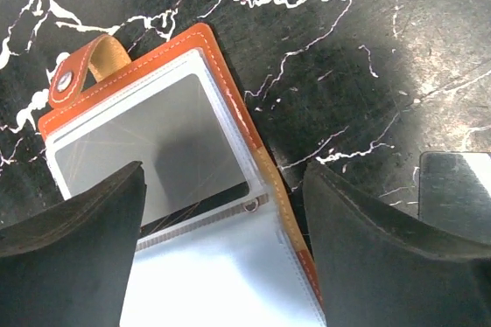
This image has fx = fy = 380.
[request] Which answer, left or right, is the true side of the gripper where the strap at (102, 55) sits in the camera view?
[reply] Left
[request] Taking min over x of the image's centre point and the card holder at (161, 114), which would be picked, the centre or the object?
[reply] The object
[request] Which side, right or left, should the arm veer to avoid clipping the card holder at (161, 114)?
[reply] Right
